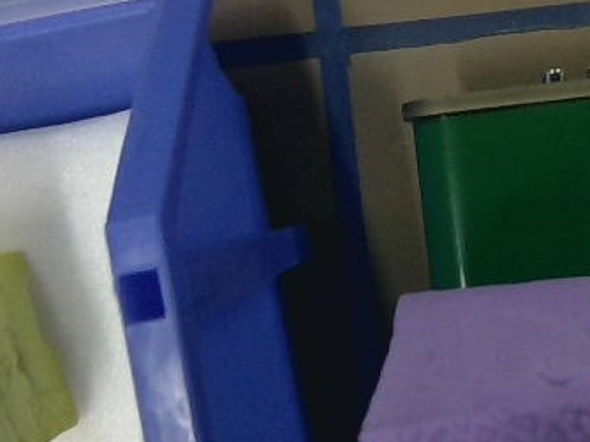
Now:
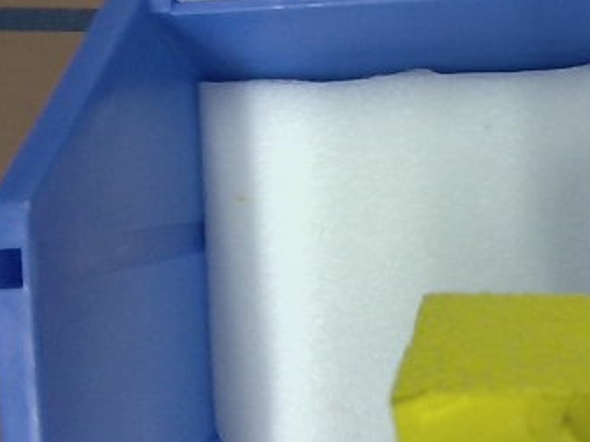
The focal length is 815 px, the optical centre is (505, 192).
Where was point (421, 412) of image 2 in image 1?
moved
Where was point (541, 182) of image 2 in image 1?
hidden
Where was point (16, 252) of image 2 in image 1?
out of view
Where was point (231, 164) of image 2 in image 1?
out of view
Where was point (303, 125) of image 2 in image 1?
out of view
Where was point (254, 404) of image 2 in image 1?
out of view
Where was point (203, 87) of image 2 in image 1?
out of view
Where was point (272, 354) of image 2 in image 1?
out of view
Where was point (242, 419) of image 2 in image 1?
out of view
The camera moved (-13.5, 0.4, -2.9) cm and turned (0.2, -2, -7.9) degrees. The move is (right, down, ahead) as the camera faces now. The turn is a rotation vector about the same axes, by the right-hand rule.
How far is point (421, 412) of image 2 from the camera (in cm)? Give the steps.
In image 1: it moved, so can't triangulate
Depth ~ 12.1 cm
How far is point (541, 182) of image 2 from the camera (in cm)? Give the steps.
In image 1: hidden, so can't triangulate
Depth ~ 30.7 cm
